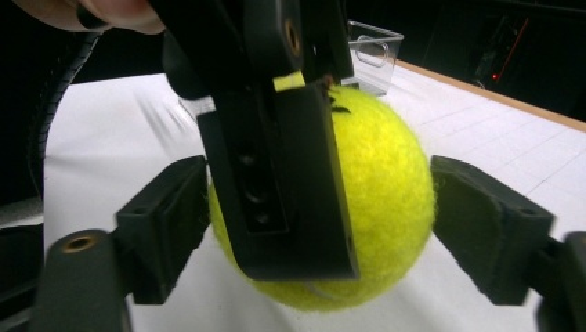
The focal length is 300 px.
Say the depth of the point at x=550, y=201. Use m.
about 0.229 m
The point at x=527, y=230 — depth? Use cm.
about 6.7 cm
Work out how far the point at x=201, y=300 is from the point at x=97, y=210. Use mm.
about 99 mm
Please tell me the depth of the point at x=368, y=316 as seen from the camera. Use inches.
about 5.8 in
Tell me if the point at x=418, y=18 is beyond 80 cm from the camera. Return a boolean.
true
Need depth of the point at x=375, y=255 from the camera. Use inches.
about 2.7 in
